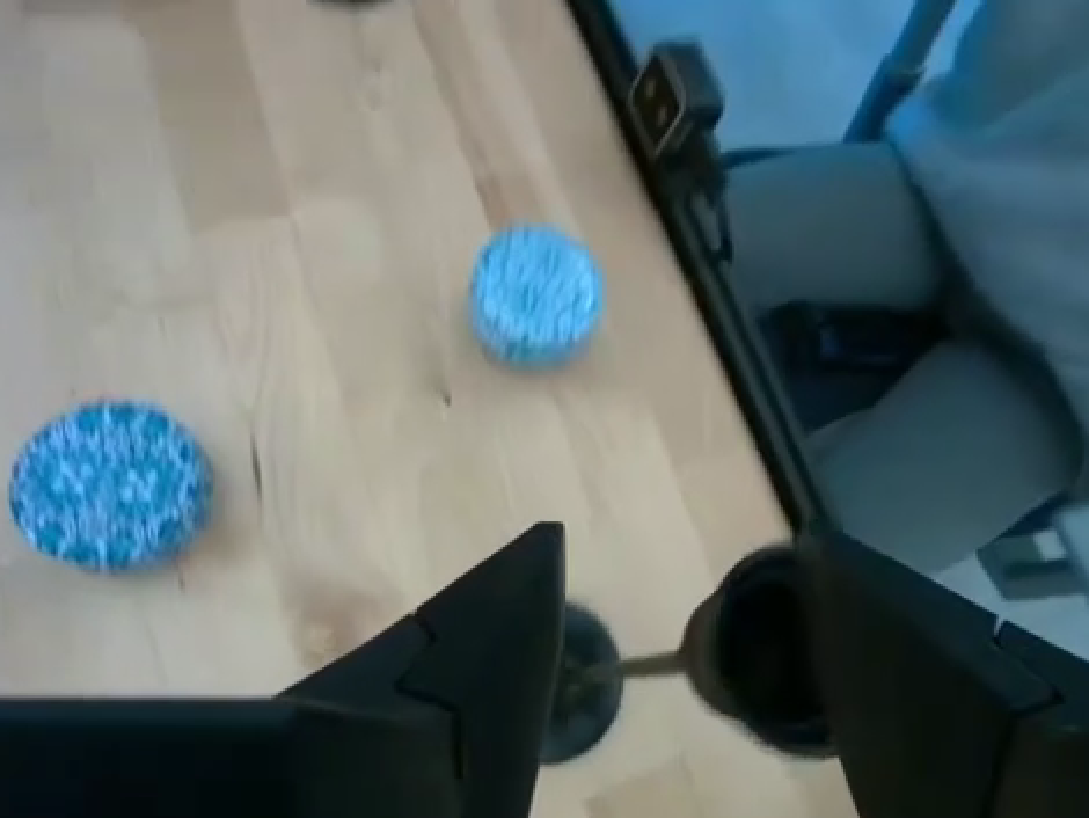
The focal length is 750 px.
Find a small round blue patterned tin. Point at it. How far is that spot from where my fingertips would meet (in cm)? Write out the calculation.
Where the fingertips would meet: at (679, 556), depth ≈ 11.0 cm
Small round blue patterned tin: at (110, 476), depth ≈ 27.9 cm
Forward = object depth − fingertip depth = 27.9 − 11.0 = 16.9 cm
Right of the fingertips ≈ -19.7 cm
Down from the fingertips ≈ 0.0 cm
Straight-line distance = √(forward² + right² + down²) = √(16.9² + (-19.7)² + 0.0²) = 26.0 cm
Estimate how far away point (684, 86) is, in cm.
39.5
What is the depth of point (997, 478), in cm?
72.5
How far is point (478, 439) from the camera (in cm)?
36.2
